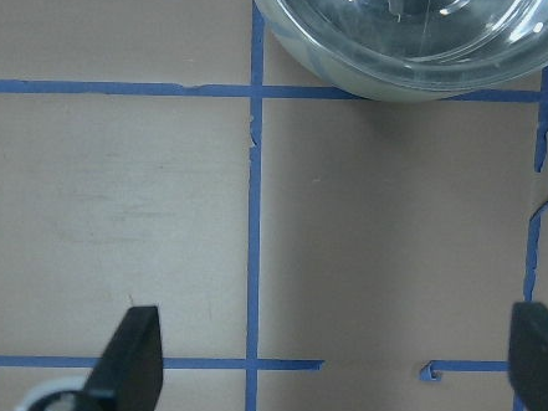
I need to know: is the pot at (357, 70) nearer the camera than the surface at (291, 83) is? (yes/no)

yes

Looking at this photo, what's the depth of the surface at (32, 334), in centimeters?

51.7

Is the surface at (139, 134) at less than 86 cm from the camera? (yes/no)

yes

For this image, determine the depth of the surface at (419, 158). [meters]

0.484

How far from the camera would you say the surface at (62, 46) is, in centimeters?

47.2

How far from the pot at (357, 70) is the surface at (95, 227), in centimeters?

27.4

